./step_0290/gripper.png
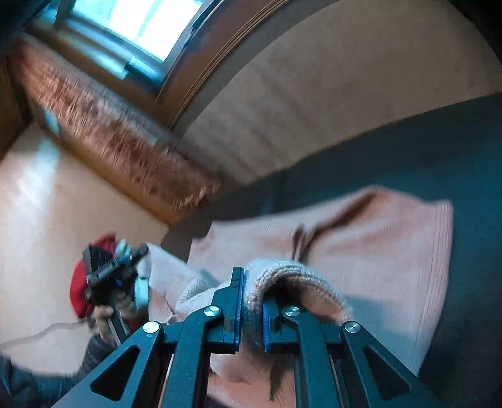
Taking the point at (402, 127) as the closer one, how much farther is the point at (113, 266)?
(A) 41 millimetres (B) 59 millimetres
(A)
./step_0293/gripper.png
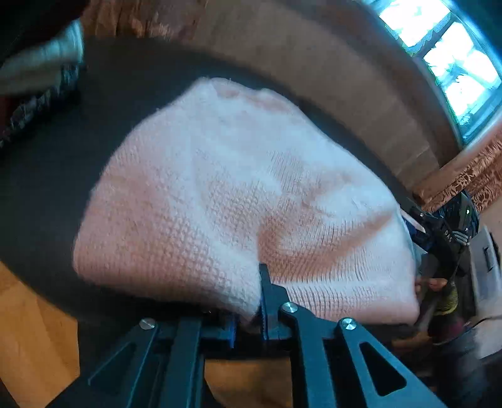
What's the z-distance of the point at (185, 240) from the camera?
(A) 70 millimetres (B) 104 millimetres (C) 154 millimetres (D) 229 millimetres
(A)
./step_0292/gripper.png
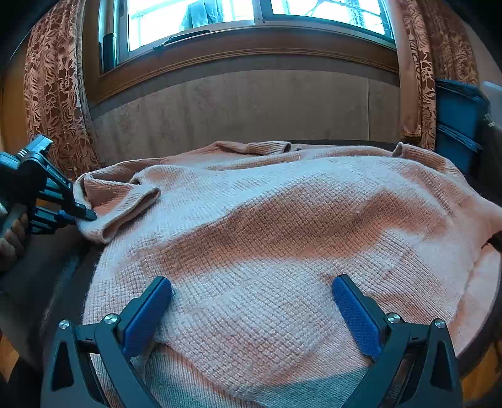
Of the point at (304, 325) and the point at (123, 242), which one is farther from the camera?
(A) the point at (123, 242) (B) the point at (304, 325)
(A)
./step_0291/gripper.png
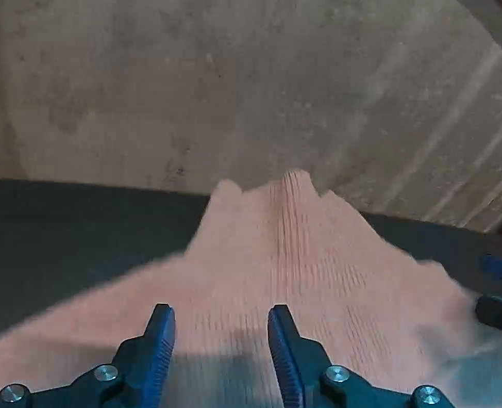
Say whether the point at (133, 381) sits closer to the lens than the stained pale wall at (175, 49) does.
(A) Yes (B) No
(A)
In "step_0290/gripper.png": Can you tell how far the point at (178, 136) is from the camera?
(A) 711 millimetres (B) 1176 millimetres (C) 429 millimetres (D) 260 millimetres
(A)
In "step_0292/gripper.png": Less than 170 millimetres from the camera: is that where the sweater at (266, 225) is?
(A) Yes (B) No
(A)
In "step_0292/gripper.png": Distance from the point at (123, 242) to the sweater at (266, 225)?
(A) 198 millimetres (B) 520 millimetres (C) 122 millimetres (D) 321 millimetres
(C)
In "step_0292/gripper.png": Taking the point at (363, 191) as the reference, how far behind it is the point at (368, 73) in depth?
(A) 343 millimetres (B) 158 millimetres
(A)
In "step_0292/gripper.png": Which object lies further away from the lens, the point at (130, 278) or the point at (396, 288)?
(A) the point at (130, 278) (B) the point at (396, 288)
(A)
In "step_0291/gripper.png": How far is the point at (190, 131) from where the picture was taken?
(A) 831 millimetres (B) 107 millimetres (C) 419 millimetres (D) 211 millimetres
(C)
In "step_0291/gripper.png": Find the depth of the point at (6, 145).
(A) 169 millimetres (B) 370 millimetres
(B)
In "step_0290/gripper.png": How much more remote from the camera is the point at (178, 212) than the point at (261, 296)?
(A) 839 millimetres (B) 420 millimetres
(A)
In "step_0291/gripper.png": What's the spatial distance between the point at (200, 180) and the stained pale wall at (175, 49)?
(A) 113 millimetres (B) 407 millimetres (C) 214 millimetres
(C)
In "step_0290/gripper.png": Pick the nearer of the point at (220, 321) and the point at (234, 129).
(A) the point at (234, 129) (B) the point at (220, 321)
(B)
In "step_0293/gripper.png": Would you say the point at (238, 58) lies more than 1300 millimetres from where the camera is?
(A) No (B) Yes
(A)
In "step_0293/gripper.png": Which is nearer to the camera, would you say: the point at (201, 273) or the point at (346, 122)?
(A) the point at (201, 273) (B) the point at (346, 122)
(A)
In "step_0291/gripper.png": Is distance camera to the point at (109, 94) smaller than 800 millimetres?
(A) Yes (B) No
(A)
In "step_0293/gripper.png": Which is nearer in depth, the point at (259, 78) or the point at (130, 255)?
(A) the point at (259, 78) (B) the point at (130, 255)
(B)
